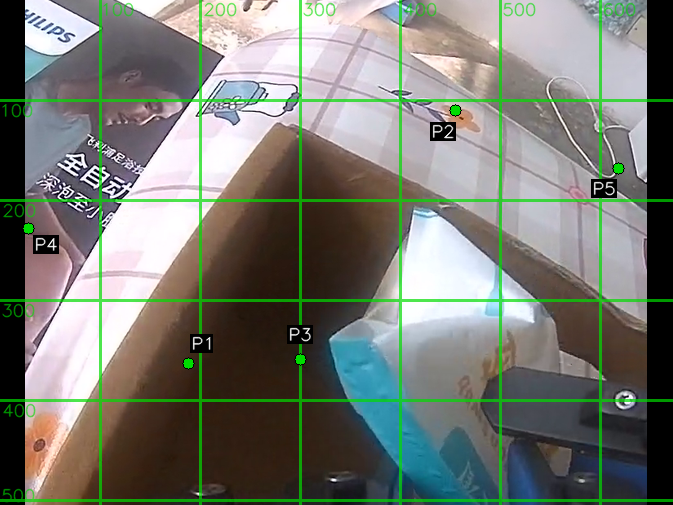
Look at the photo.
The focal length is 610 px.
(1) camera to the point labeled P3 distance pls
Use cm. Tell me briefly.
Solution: Depth: 29.1 centimeters.
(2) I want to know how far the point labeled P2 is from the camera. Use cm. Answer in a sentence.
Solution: I'd say 50.0 centimeters.
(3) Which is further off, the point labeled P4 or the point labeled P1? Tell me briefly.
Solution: Probably the point labeled P4.
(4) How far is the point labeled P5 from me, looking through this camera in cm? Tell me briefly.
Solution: About 158.0 centimeters.
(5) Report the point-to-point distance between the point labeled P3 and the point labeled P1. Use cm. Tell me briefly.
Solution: Best guess: 9.6 centimeters.
